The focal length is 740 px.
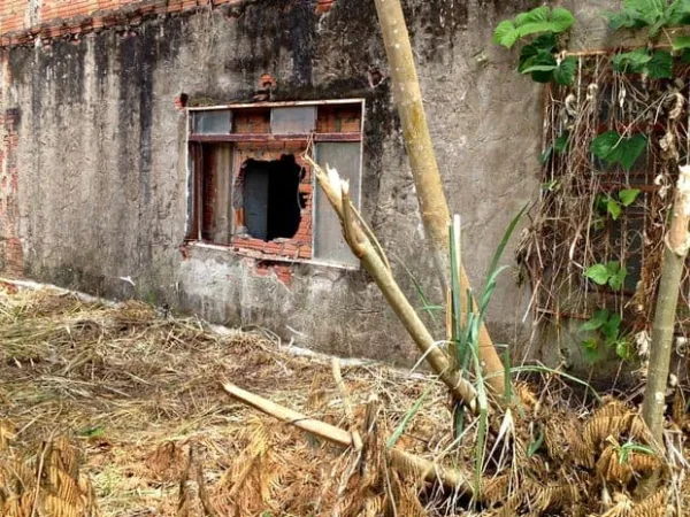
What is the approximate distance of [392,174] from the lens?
18.1 feet

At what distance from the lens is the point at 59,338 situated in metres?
6.82

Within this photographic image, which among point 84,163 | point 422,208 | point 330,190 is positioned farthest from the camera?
point 84,163

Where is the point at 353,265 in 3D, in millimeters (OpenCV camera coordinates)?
(69, 59, 5898)

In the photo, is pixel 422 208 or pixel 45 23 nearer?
pixel 422 208

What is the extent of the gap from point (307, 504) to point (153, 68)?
18.1 ft

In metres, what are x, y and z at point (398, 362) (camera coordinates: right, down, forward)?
(0.40, 0.78, 5.53)

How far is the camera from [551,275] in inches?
182

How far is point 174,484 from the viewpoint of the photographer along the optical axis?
150 inches

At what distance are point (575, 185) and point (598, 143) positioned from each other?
1.10 ft

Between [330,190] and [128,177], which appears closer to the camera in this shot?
[330,190]

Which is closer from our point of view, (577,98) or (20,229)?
(577,98)

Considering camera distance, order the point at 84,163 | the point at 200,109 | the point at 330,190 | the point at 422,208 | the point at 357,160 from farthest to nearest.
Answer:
the point at 84,163 → the point at 200,109 → the point at 357,160 → the point at 422,208 → the point at 330,190

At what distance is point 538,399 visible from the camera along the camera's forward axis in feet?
11.8

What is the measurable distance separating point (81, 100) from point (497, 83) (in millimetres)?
5361

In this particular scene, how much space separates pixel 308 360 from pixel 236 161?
2.13 metres

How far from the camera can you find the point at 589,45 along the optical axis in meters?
4.43

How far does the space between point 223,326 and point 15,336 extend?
1.96 meters

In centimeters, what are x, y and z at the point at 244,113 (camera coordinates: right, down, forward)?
(-93, -134, 683)

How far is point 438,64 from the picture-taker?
17.2ft

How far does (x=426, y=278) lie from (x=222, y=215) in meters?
2.68

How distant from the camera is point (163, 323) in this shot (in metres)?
7.25

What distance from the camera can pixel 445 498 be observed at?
309 cm
